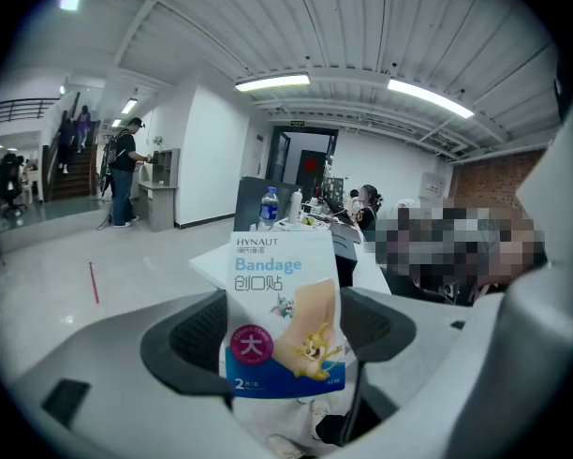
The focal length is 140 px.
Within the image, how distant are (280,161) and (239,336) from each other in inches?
181.37

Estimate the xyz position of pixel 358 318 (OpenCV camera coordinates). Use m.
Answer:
(0.039, 0.048, 0.065)

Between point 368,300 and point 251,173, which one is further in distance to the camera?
point 251,173

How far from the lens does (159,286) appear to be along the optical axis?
3.267ft

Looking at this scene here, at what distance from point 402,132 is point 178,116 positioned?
4.449 metres

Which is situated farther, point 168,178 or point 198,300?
point 168,178

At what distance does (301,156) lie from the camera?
3.806 m

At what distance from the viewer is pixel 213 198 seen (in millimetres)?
2548

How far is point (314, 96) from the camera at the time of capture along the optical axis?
2.095 metres

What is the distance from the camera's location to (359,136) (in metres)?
2.921

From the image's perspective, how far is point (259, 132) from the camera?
3.150 m

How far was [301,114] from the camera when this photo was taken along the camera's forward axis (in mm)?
2989

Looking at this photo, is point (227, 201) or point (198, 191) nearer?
point (198, 191)

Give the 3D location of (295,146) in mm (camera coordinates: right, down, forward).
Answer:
(270, -2470, 3819)

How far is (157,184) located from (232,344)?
2.850 m

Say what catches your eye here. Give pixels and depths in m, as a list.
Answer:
- small package (284, 309): 0.084 m

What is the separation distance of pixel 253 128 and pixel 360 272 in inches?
144.29

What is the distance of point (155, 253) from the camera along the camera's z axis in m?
1.368
